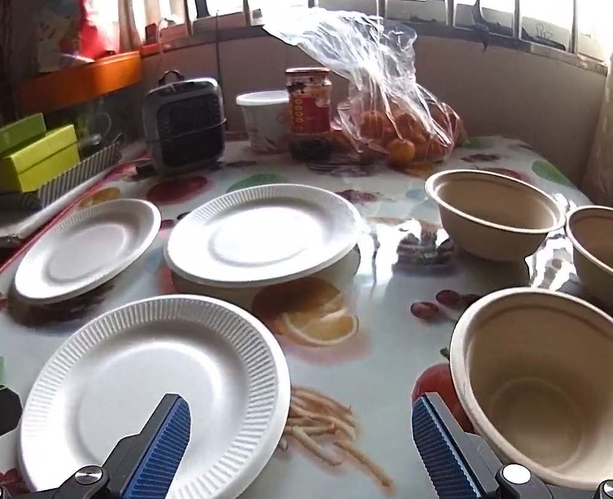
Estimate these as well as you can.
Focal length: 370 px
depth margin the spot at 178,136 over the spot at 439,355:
271 millimetres
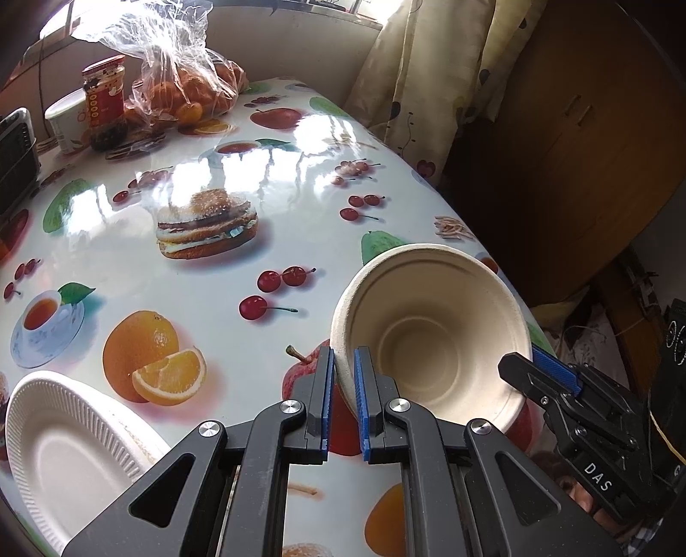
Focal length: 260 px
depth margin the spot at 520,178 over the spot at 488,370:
532 millimetres
